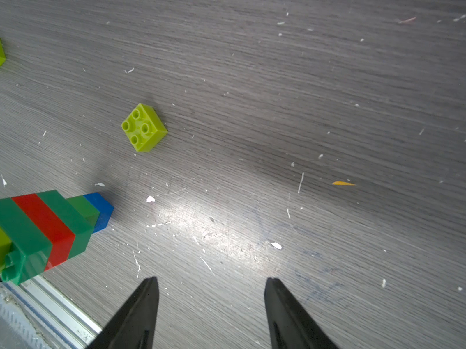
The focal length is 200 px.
Question: In this wrist-camera shot, is the red block at (30, 202) to the right or the left of the lime-green lego brick at (142, 126)?
Answer: left

Question: Considering only the image's vertical axis, to reach the red block at (30, 202), which way does the matte grey wood grain need to move?
Answer: down

Question: Find the green brick at (32, 246) in the image. Is the matte grey wood grain to the right or left of it?
Answer: right

Question: On the screen, to get to the red block at (30, 202), which vertical direction does the lime-green lego brick at (142, 126) need to take?
Answer: down

Question: In the image, should the green brick at (32, 246) move up or down to reach the matte grey wood grain?
Answer: up

